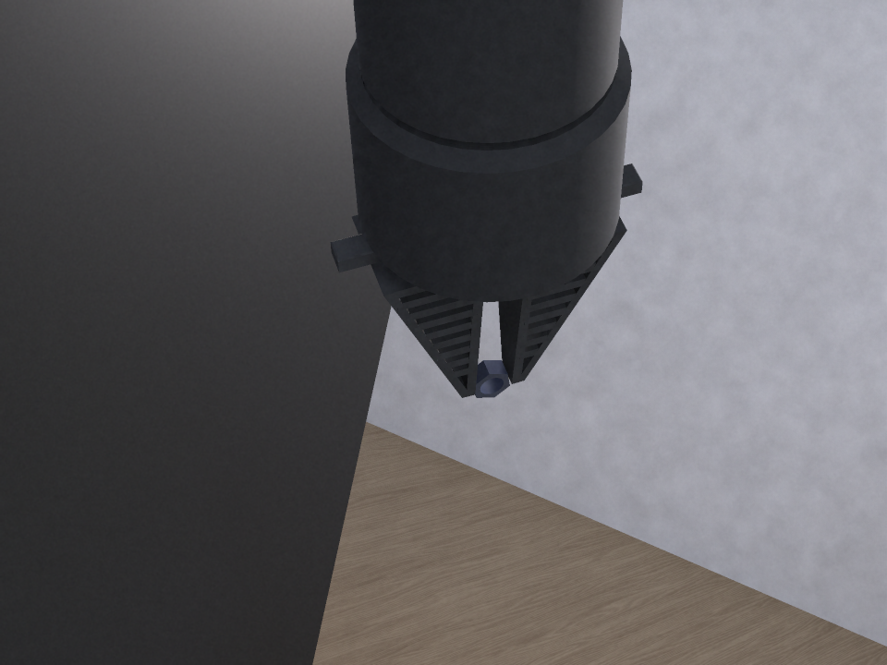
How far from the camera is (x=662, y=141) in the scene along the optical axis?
291.0 cm

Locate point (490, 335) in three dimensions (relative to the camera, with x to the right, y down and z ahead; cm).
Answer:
(9.0, 0.6, 314.6)

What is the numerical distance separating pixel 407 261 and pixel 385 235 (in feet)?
0.03

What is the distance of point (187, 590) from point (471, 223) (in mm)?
441

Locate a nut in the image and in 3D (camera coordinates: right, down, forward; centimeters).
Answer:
[491,379], at (1.7, 1.7, 58.7)

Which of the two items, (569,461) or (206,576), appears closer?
(206,576)

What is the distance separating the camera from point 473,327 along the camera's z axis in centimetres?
53.5

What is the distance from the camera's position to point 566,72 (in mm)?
427

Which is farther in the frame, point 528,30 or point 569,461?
point 569,461

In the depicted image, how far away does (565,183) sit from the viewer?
1.486 ft

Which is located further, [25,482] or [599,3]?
[25,482]

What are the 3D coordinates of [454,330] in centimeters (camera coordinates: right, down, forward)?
(0.3, -0.1, 53.3)

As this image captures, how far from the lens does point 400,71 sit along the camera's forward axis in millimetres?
430

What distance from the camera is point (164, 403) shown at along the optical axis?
782 mm

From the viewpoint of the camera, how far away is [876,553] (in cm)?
281.9

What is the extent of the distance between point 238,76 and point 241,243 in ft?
0.28

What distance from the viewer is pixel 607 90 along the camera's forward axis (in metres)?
0.45

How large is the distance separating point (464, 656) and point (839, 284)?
36.03 inches
